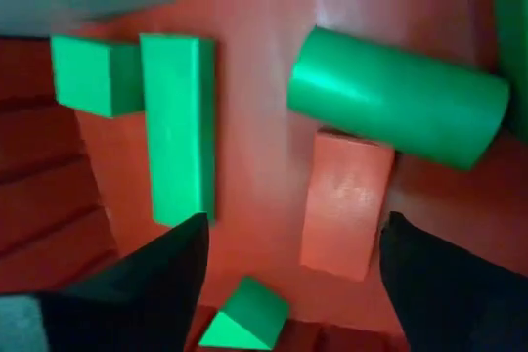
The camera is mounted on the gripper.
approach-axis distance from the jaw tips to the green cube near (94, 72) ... 0.05 m
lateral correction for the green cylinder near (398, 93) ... 0.03 m to the right
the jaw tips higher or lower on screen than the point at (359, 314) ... higher
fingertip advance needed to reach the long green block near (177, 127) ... 0.05 m
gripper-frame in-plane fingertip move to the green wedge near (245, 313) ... 0.02 m to the left, 0.06 m down
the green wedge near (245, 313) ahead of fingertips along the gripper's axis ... 0.03 m
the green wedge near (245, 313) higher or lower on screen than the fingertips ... lower
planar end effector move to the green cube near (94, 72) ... 0.09 m to the left, 0.05 m up
